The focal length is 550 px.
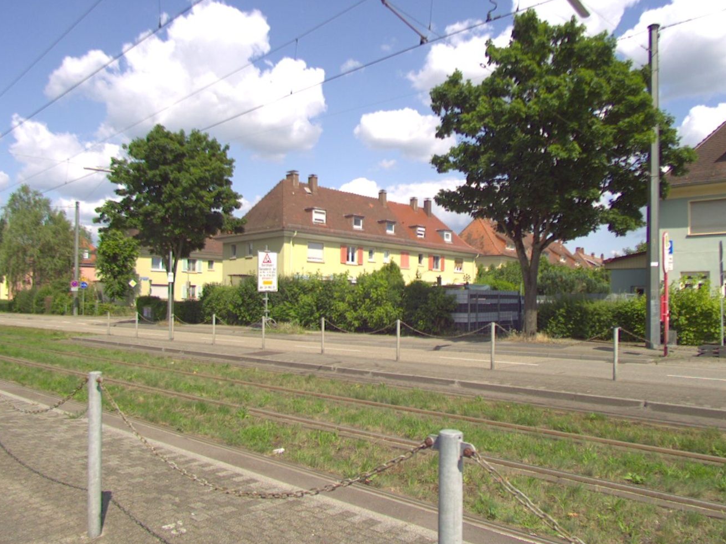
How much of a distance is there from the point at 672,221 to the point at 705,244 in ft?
5.05

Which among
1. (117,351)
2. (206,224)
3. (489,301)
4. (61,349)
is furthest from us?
(206,224)

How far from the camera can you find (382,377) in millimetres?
10769

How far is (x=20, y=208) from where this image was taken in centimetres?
6670

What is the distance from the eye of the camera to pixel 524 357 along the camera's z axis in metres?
17.6

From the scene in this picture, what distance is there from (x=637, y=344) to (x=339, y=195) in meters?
31.8

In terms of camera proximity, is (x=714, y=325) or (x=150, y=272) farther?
(x=150, y=272)

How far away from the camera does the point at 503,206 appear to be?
66.2ft

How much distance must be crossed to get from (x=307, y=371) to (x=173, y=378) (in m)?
2.84

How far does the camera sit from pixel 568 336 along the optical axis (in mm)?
22411

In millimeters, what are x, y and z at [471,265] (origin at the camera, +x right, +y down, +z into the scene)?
(11044, -625, 56754)

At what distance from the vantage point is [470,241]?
6733 cm

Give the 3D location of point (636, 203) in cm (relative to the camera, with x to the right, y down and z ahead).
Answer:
(1015, -249, 2086)

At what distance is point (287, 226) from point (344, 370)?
29236mm

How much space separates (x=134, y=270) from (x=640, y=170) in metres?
45.2

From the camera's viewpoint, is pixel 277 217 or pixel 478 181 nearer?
pixel 478 181

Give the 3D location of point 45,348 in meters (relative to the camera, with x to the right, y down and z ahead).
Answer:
(-11.24, 2.63, 19.21)

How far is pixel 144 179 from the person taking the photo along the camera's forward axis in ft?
110

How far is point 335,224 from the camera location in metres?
44.5

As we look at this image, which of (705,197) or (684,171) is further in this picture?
(705,197)

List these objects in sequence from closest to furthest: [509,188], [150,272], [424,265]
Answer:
1. [509,188]
2. [424,265]
3. [150,272]

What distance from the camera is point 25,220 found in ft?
218

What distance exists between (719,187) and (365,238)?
26762 mm
